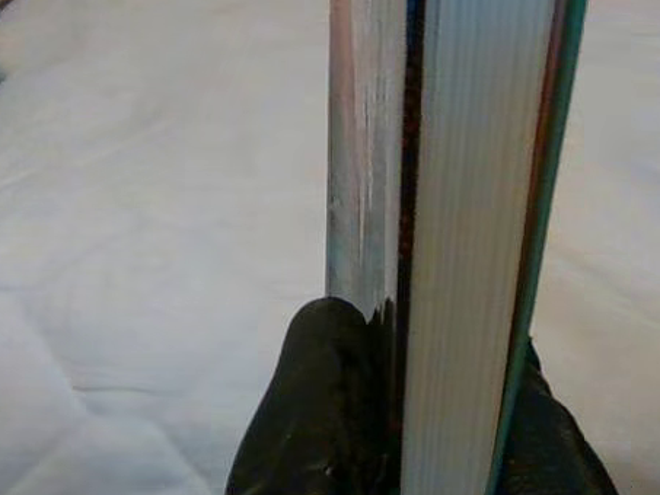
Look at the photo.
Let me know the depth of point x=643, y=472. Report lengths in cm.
28.9 cm
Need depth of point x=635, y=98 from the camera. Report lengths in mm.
461 mm
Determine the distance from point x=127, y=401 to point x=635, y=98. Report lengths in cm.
42.9 cm
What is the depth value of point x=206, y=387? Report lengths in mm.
310 mm
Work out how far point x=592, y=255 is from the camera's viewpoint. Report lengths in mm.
339 mm
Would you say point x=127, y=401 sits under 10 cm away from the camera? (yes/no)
no
